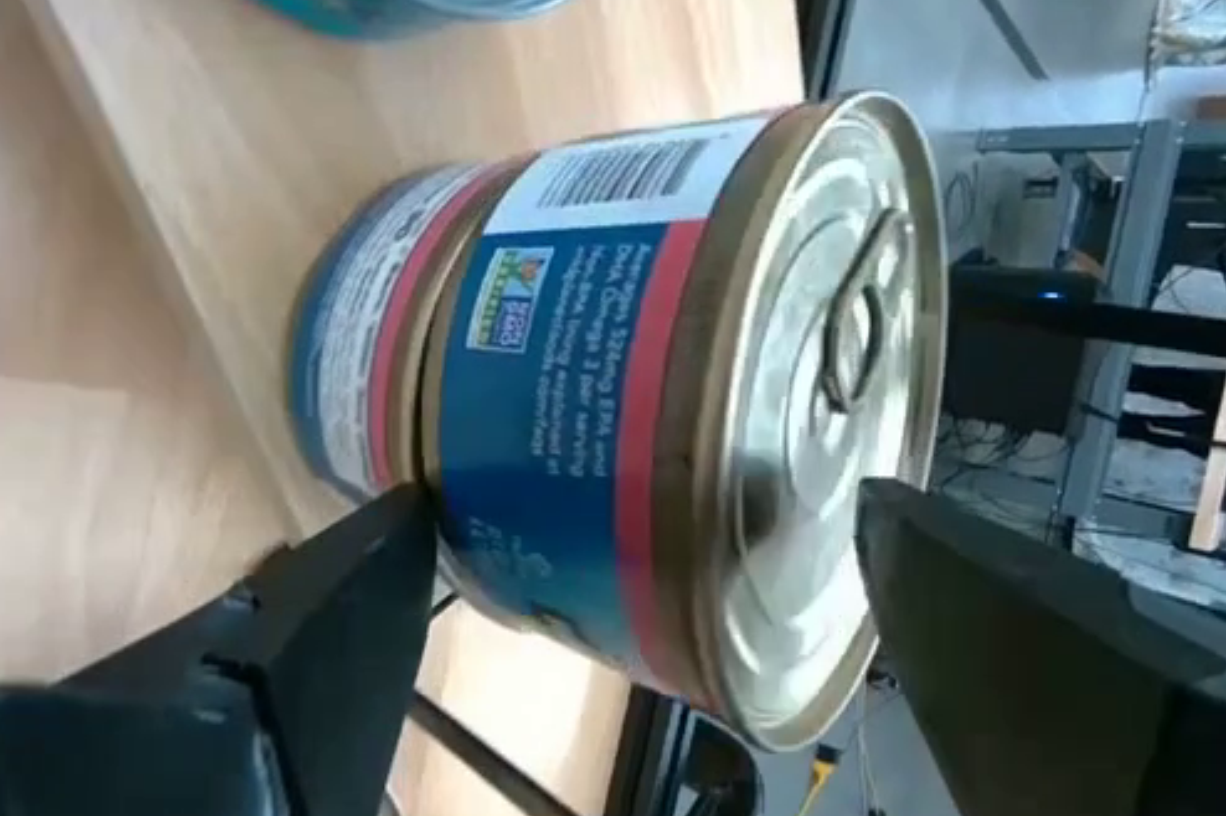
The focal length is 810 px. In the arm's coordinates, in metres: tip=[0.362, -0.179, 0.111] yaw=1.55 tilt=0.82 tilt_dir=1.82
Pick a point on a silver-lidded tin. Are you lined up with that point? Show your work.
Silver-lidded tin: at (686, 373)
Spot straight below the gripper: (631, 523)
Offset right in the picture: about -0.010 m (measured in the arm's xy plane; from this camera angle, the point appears right of the landing spot)
Offset up in the picture: about 0.024 m
Picture right, in the arm's axes = (cos(yaw), sin(yaw)) = (cos(1.55), sin(1.55)) = (0.021, 1.000)
Picture up, in the arm's axes = (-sin(yaw), cos(yaw)) = (-1.000, 0.021)
Move = offset right * picture right + offset up * picture up = -0.010 * (0.021, 1.000) + 0.024 * (-1.000, 0.021) = (-0.024, -0.009) m
Goal = tip + move = (0.362, -0.179) + (-0.024, -0.009) = (0.338, -0.188) m
Distance to move = sqrt((-0.024)^2 + (-0.009)^2) = 0.026 m
Lined up (within 0.02 m)? 0.026 >= 0.02, so no
